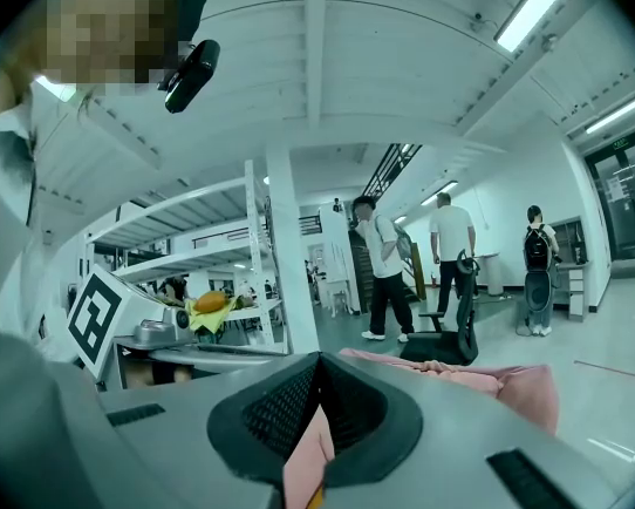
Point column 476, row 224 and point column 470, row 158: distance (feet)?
4.2 feet
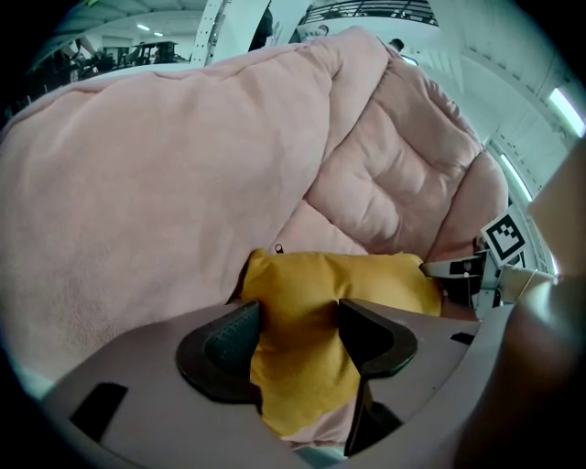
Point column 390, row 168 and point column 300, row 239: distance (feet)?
0.9 feet
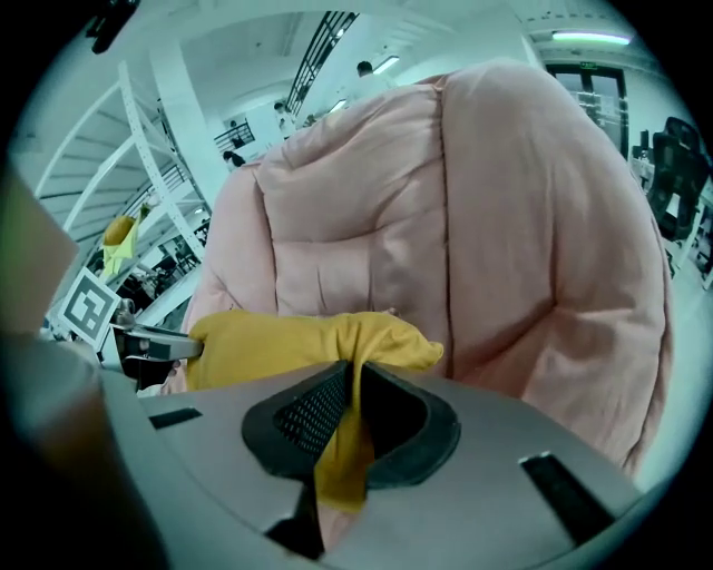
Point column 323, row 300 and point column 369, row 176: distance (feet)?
0.7 feet
